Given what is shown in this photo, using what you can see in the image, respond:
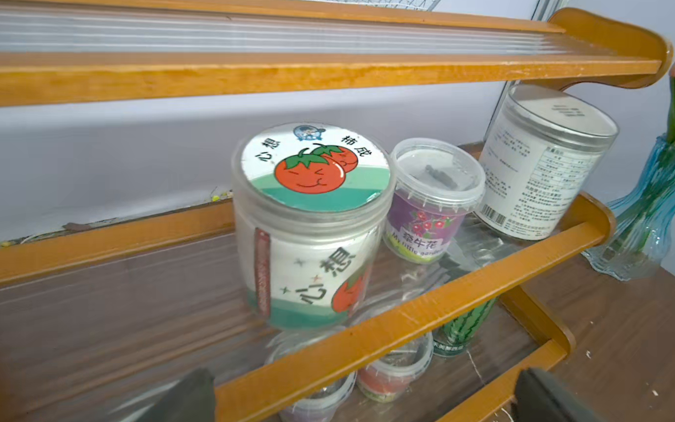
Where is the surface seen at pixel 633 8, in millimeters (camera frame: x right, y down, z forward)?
(502, -322, 513)

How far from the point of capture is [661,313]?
440mm

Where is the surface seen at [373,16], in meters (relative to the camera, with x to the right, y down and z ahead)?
(0.023, -0.115, 0.205)

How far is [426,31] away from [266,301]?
0.184 meters

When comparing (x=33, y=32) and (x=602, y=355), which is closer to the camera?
(x=33, y=32)

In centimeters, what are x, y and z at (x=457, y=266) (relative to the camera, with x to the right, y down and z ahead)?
(9.2, 3.9, 24.8)

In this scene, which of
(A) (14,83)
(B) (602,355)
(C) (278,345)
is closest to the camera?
(A) (14,83)

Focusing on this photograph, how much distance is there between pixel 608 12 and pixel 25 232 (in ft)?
3.055

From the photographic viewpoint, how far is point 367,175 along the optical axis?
16.7 centimetres

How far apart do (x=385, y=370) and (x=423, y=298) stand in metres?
0.079

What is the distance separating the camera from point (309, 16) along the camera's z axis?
188mm

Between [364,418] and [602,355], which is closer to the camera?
[364,418]

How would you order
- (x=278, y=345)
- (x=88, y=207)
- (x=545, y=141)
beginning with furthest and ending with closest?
(x=88, y=207) > (x=545, y=141) > (x=278, y=345)

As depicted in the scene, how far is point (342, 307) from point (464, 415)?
0.645 feet

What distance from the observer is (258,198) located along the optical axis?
0.148 meters

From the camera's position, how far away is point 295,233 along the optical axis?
0.491ft

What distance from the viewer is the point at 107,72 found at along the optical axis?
93mm

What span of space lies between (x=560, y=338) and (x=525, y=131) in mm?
247

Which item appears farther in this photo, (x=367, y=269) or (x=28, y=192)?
(x=28, y=192)

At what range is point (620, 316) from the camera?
42.7cm

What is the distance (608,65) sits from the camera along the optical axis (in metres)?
0.201

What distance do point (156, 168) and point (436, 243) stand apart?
15.62 inches

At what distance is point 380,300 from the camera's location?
21.8 centimetres
